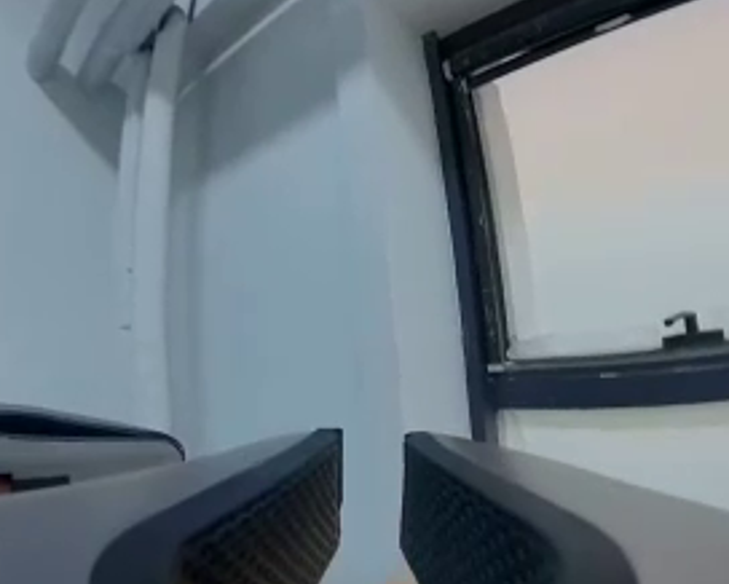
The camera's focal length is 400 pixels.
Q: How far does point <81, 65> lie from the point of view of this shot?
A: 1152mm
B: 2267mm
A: A
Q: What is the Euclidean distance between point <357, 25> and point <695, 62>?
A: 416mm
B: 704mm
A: B
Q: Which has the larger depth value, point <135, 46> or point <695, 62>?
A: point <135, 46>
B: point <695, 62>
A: A
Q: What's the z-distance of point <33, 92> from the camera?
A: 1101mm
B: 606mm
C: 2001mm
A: A
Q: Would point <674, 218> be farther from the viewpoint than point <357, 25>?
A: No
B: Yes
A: A
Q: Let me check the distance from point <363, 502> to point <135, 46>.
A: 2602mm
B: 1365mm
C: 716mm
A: B
